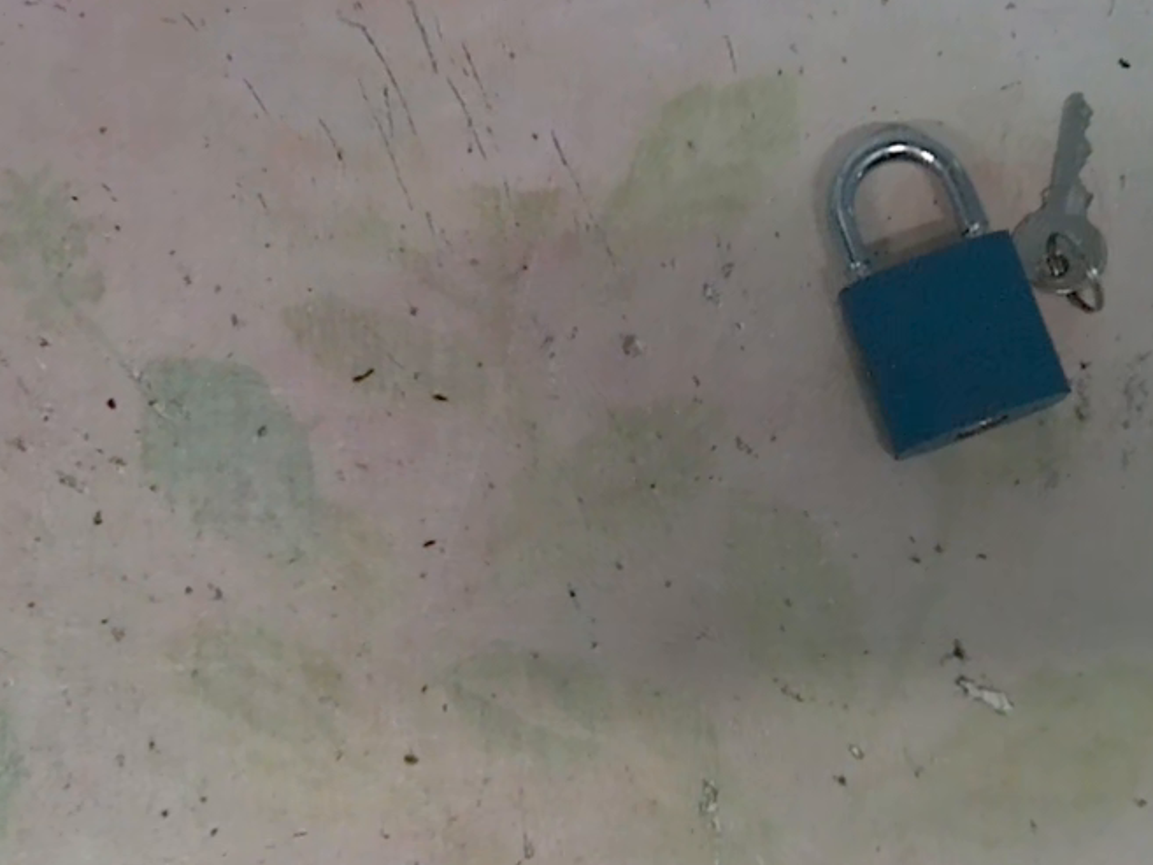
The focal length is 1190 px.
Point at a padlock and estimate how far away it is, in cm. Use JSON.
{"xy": [948, 327], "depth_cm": 24.0}
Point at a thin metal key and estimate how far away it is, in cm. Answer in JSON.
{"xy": [1064, 246], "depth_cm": 25.5}
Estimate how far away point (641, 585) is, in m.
0.245
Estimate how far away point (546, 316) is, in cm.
25.4
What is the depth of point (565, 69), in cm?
26.3
